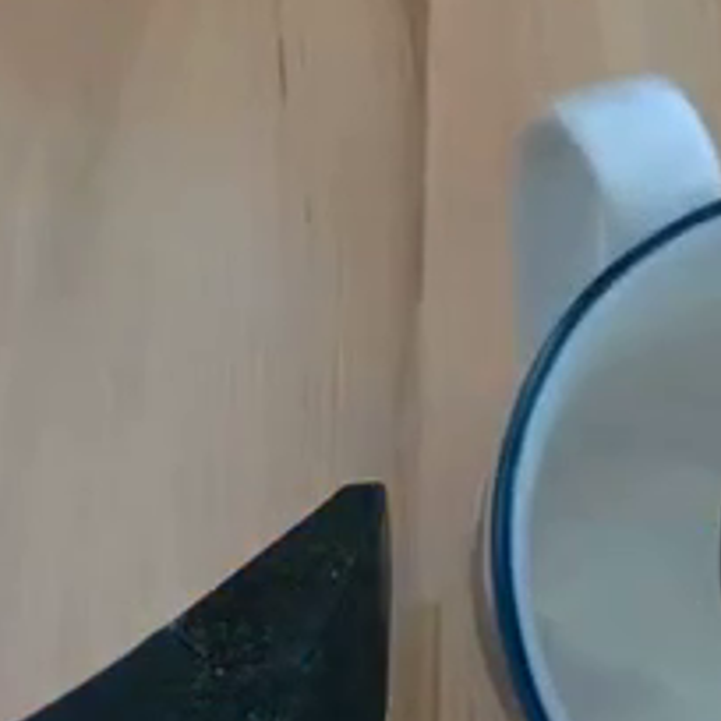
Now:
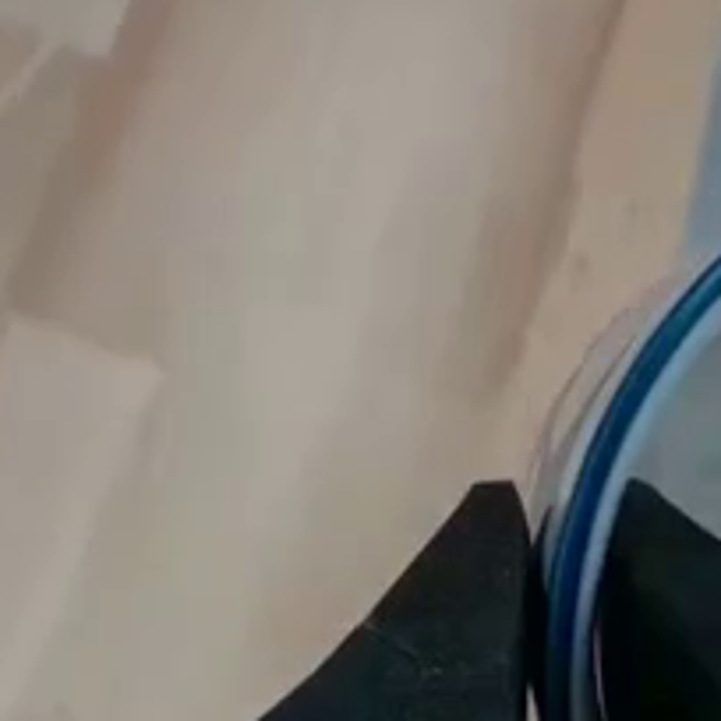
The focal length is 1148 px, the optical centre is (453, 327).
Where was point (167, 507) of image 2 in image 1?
out of view
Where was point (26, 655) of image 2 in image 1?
out of view
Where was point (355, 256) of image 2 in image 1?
out of view
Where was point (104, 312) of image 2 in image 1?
out of view
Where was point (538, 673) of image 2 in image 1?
on the gripper
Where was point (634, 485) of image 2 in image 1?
on the gripper
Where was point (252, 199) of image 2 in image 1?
out of view
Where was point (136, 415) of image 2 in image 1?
out of view
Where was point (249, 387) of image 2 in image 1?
out of view
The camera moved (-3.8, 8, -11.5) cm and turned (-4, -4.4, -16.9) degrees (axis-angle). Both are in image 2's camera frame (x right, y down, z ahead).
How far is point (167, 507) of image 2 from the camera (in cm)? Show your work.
Match in image 1: out of view, so can't triangulate
Depth ≈ 30.8 cm
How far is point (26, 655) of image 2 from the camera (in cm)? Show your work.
Match in image 1: out of view, so can't triangulate
Depth ≈ 29.7 cm
